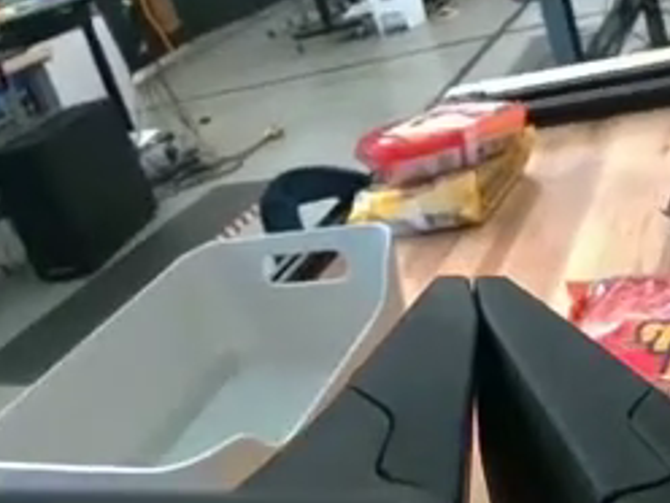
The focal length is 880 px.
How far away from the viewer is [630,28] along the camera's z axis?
2729 millimetres

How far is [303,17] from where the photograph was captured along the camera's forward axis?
237.17 inches

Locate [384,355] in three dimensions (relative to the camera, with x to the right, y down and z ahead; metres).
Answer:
(0.005, 0.009, 0.082)

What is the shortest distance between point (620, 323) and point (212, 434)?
22.6cm

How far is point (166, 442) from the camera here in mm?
488

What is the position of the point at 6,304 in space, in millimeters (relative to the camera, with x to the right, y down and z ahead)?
(-1302, 201, 3630)

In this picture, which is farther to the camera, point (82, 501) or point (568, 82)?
point (568, 82)

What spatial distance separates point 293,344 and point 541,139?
1.126ft

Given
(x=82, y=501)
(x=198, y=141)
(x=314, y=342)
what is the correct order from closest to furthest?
1. (x=82, y=501)
2. (x=314, y=342)
3. (x=198, y=141)

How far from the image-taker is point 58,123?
359.2 cm

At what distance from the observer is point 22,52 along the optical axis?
157.06 inches

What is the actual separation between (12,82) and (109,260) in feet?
3.689

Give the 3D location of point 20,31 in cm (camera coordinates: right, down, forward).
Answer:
(-149.8, -105.8, 421.4)

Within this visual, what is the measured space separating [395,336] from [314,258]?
40.2cm

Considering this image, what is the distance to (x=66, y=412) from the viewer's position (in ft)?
1.426

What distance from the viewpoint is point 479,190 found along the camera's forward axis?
0.621 m

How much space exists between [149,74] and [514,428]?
222.08 inches

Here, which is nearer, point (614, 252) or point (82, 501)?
point (82, 501)

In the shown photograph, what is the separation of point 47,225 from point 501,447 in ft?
12.107

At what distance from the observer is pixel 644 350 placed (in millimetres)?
373

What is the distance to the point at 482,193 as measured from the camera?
62.1 centimetres

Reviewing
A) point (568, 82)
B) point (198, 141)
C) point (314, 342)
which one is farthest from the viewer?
point (198, 141)

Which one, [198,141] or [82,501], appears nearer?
[82,501]
